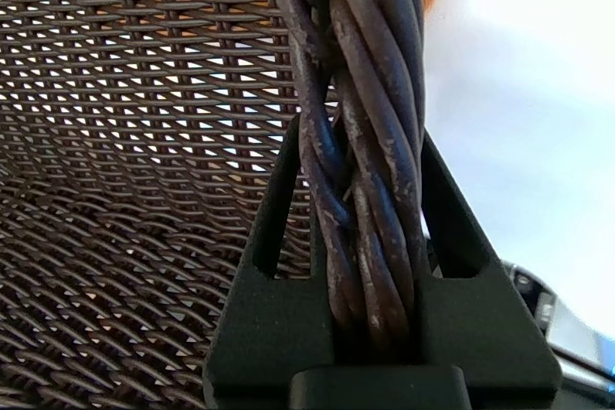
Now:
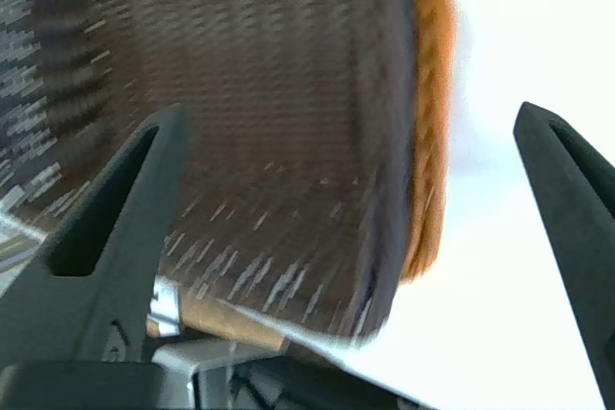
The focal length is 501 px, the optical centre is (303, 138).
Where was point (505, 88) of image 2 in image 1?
out of view
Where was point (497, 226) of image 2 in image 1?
[500, 67]
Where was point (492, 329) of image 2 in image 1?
[492, 186]
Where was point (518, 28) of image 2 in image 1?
out of view
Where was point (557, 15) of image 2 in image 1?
out of view
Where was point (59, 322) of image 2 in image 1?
on the gripper
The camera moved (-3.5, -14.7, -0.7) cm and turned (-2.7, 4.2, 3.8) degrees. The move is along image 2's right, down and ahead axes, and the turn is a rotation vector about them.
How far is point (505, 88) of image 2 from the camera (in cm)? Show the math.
In image 1: out of view, so can't triangulate
Depth by eye ≈ 35.4 cm
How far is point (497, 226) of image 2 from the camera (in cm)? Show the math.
In image 1: (500, 67)
Lens distortion: small
Corrected for the turn = (500, 67) rotated by (2.7, -4.2, -3.8) degrees = (454, 33)
Parallax in y = 33 - 226 = -193 px
Pixels from centre = 33 - 138 = -105 px
Depth = (focal length · move down - pixels from centre · move ahead) / parallax = (501 · (-14.7) - (-105) · (-0.7)) / (-193) = (-7364.7 - 73.5) / (-193) = -7438.2 / (-193) = 38.5 cm
